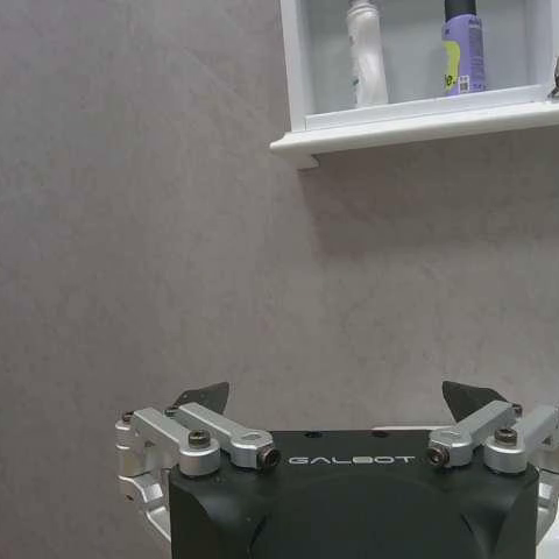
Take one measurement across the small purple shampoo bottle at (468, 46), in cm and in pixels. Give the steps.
Physical span: about 4.0 cm
Edge pixels: (447, 48), (483, 46)
Apparent span = sqrt((483 - 447)^2 + (48 - 46)^2) = 36 px
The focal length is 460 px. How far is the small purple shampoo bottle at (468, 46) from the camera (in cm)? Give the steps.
Distance from the camera = focal length * physical span / apparent span = 460 * 4.0 / 36 = 51.1 cm
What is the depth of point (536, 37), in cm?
51.0
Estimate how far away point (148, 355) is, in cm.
70.0
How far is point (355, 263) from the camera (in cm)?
62.4
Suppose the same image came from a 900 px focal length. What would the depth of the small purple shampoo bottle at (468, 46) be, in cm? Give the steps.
Distance from the camera = focal length * physical span / apparent span = 900 * 4.0 / 36 = 100.0 cm
